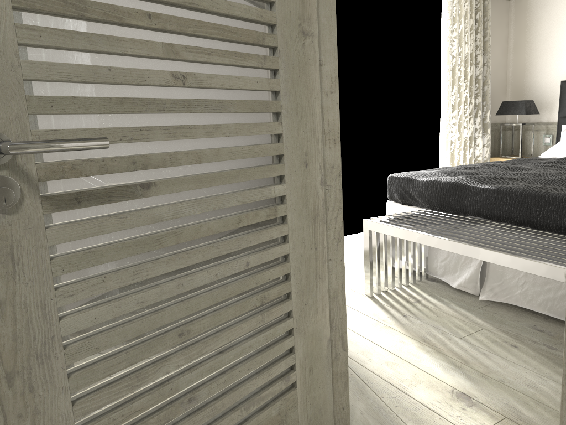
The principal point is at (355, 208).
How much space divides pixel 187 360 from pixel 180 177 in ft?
1.60

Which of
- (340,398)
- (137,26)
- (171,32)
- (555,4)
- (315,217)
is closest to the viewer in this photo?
(137,26)

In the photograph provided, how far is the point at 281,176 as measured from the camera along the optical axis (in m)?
1.57

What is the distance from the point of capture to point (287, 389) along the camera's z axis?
1.68 m

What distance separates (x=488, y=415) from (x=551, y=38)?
5.11 metres

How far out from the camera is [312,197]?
168 cm

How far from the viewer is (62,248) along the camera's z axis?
1021mm

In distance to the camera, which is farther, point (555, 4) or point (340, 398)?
point (555, 4)

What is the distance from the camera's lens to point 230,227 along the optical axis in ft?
4.53

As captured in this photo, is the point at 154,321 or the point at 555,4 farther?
the point at 555,4

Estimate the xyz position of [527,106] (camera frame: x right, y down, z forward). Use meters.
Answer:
(2.05, -1.22, 5.76)

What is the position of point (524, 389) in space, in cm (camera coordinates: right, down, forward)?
(78, 84, 224)

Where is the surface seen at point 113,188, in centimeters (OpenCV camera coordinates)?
(-54, -4, 108)

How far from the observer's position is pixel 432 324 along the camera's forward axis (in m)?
2.98

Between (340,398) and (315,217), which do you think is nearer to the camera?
(315,217)

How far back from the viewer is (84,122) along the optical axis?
1.04 m

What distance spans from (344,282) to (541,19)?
5.32m

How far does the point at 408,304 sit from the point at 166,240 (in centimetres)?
233

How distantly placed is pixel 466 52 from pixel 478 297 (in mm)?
3419

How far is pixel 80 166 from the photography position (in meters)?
1.02

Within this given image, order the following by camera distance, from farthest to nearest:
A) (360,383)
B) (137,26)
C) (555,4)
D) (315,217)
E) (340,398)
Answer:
(555,4) → (360,383) → (340,398) → (315,217) → (137,26)

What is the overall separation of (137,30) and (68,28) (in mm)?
158

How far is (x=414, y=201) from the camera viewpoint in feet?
12.8
